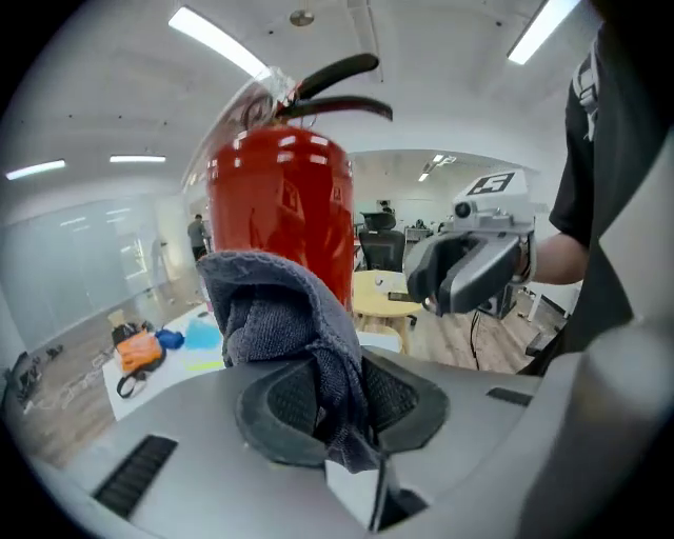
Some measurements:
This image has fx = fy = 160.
Query: Quick one: depth of the grey cloth at (274, 305)? No need to be exact.
Result: about 7 centimetres
Query: What depth would a depth sensor at the camera report for the spot at (314, 233)? No need to be exact.
Result: about 9 centimetres
Query: Let me know the depth of the spot at (374, 188). No need to be exact.
Result: about 433 centimetres
Query: I'd like to know how much farther the spot at (440, 334) is than the spot at (437, 354) from where the camera is. No need to be exact.
Result: about 25 centimetres
Query: quick q: the spot at (428, 225) farther from cam than the spot at (320, 314)?
Result: yes
Query: Where along the depth axis is the spot at (259, 334), counting from the camera? No need to be exact.
Result: about 7 centimetres
Query: Using depth, how far is the spot at (314, 233) from the grey cloth at (274, 305)? No need to be exact.
Result: about 5 centimetres
Query: Determine the distance from the spot at (259, 334) to the spot at (437, 354). No need to be exact.
Result: about 166 centimetres
